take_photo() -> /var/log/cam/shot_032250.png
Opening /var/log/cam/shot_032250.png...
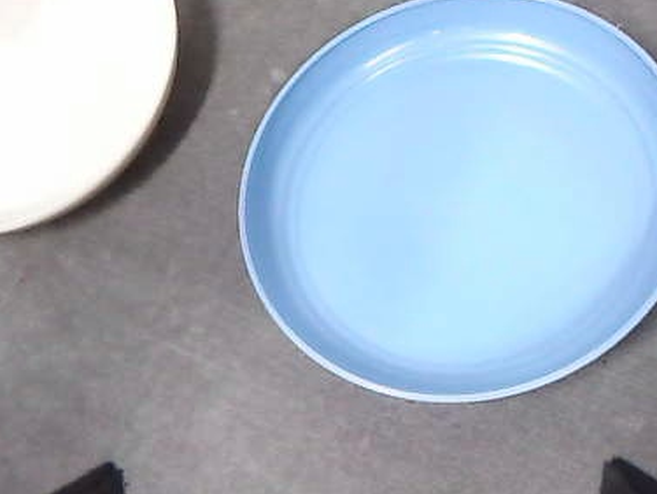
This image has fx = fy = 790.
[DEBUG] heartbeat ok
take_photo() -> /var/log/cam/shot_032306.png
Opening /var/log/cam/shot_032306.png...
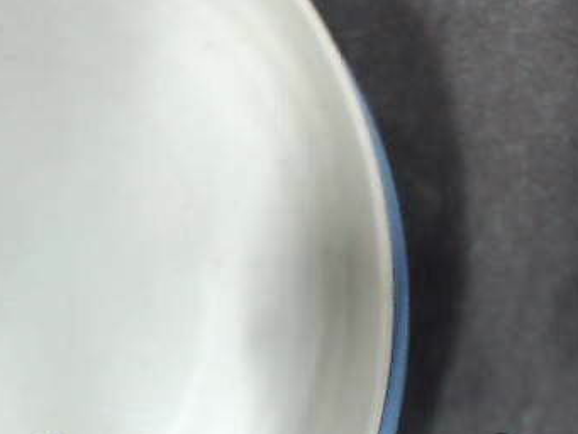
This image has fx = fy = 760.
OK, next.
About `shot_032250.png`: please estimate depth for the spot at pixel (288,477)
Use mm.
341
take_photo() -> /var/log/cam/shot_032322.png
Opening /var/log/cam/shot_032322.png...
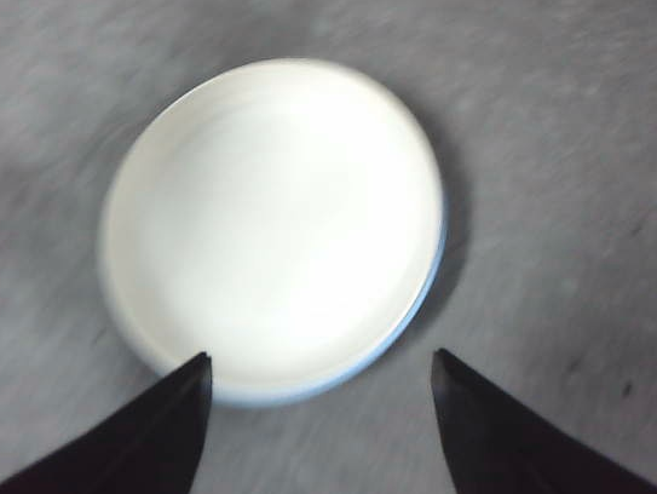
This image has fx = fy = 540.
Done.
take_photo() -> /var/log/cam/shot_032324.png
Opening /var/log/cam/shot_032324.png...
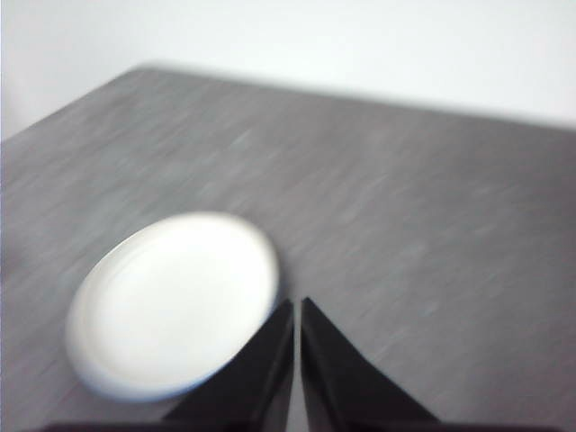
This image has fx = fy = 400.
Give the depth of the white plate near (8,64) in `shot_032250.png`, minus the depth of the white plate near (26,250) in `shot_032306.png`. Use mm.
272
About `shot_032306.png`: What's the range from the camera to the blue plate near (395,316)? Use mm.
151
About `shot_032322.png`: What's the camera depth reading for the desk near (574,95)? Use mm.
317
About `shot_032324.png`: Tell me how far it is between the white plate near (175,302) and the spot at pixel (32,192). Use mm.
355
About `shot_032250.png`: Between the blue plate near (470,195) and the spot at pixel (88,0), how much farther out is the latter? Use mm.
94
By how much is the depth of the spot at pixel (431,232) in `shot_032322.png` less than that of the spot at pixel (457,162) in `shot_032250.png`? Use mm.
93
